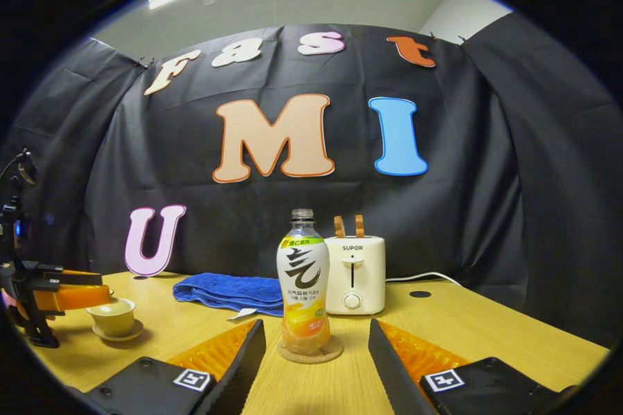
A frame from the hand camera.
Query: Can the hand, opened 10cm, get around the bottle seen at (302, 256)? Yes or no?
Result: Yes
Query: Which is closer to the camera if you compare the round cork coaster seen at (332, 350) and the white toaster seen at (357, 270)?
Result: The round cork coaster
